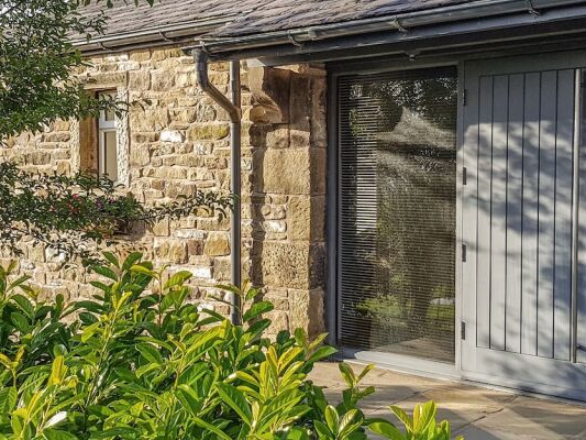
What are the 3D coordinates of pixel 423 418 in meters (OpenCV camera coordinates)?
(0.29, 0.44, 1.84)

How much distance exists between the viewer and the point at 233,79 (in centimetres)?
745

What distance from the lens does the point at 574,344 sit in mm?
5707

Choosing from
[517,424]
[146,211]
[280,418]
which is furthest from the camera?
[517,424]

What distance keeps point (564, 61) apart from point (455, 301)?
6.55 ft

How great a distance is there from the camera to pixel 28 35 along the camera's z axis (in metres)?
3.83

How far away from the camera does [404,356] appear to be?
681cm

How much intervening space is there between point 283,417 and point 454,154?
4.84 m

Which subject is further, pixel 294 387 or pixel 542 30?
pixel 542 30

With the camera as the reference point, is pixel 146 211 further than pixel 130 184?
No

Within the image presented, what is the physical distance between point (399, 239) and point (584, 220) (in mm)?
1627

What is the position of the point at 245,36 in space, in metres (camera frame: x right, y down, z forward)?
(-0.37, -1.41, 6.41)

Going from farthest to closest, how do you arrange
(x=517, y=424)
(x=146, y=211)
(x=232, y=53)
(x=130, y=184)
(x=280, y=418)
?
(x=130, y=184) > (x=232, y=53) > (x=517, y=424) > (x=146, y=211) > (x=280, y=418)

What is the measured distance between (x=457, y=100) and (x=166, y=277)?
11.7 ft

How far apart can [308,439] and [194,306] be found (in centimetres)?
98

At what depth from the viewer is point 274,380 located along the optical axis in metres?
2.00

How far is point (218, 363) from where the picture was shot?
2.32 m

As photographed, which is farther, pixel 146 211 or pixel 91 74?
pixel 91 74

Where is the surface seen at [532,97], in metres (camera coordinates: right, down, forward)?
(1.73, -0.88, 5.93)

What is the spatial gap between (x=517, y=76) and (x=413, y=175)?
47.0 inches

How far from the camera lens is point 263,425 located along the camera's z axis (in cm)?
186

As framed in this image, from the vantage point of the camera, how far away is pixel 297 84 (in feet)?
23.5

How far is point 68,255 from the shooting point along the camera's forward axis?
4.14 metres
